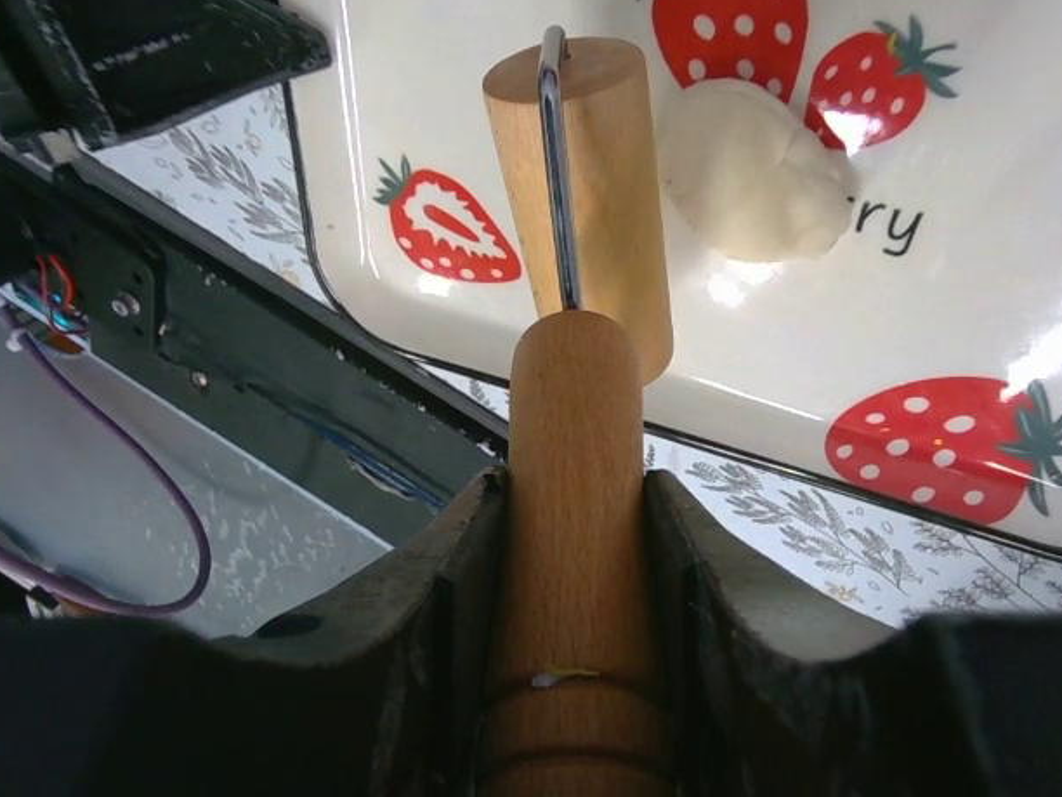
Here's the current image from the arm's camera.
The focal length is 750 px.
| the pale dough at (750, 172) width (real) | 6.9 cm |
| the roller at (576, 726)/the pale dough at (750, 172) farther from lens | The pale dough |
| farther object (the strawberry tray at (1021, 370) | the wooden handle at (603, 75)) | The strawberry tray |
